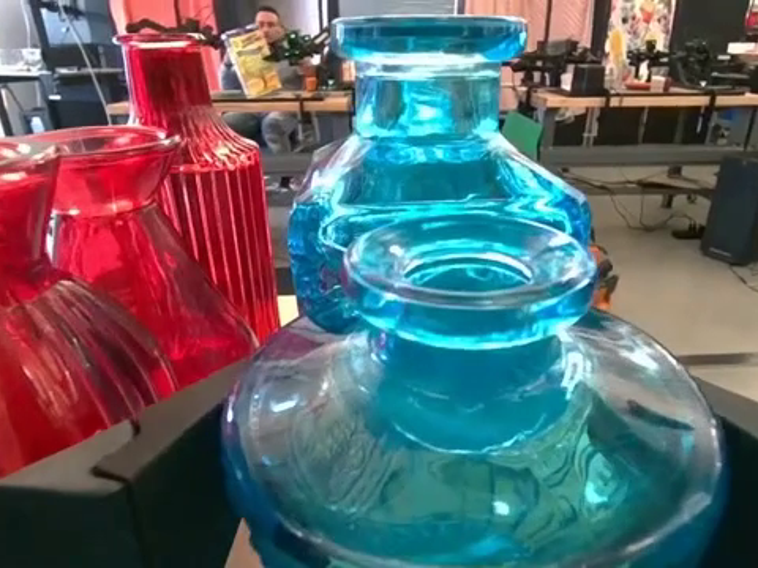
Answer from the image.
Is a rightward move in the image the correct choice for getting from the squat teal vase @ 482,433 to the red vase @ 215,190?
no

Would it be accurate to say the squat teal vase @ 482,433 is farther from the camera than the smaller pink bottle vase @ 117,245?
no

If a sheet slid horizontally across the camera's lens and covered the smaller pink bottle vase @ 117,245 before the squat teal vase @ 482,433, which side did it come in from, left or right?
left

In a depth map where nearer surfaces are rendered brighter, which of the squat teal vase @ 482,433 or the smaller pink bottle vase @ 117,245 would appear darker?
the smaller pink bottle vase

